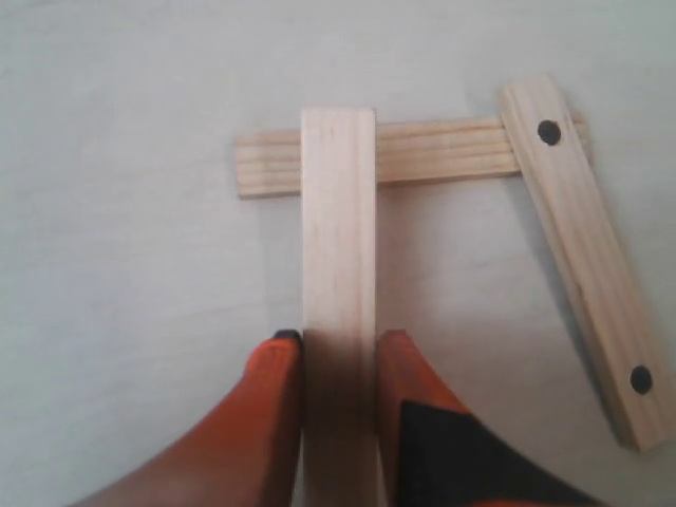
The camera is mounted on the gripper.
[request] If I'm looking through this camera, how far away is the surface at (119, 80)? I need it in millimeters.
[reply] I'd estimate 151mm.
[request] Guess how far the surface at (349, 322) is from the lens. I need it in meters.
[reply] 0.111m from the camera.
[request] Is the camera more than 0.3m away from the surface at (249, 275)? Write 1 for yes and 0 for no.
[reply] 0
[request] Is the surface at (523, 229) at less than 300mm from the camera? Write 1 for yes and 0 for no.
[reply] 1
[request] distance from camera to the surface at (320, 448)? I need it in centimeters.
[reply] It's roughly 7.2cm from the lens.
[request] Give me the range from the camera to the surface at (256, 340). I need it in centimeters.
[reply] 14.1cm or so.
